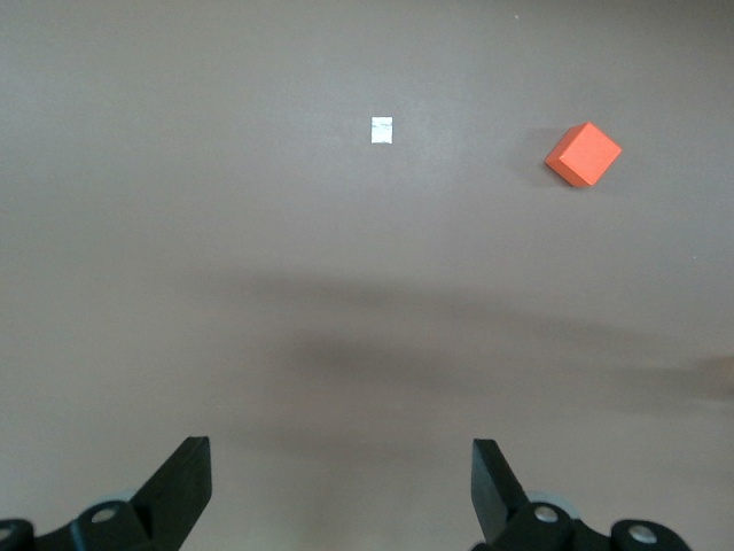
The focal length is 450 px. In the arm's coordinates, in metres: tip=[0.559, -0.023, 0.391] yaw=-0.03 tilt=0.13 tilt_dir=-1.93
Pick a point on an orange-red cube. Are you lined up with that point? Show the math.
Orange-red cube: pixel (585, 152)
Spot straight below the gripper: (375, 264)
Offset right in the image ≈ 0.229 m
Offset up in the image ≈ 0.126 m
Image right, in the arm's axes = (cos(yaw), sin(yaw)) = (cos(-0.03), sin(-0.03)) = (1.000, -0.030)
Image up, in the arm's axes = (-sin(yaw), cos(yaw)) = (0.030, 1.000)
Move = offset right * image right + offset up * image up = 0.229 * (1.000, -0.030) + 0.126 * (0.030, 1.000) = (0.233, 0.119) m
Goal = tip + move = (0.559, -0.023) + (0.233, 0.119) = (0.792, 0.096) m
Length of the move = sqrt(0.233^2 + 0.119^2) = 0.262 m
Lined up (within 0.02 m)? 0.262 >= 0.02, so no
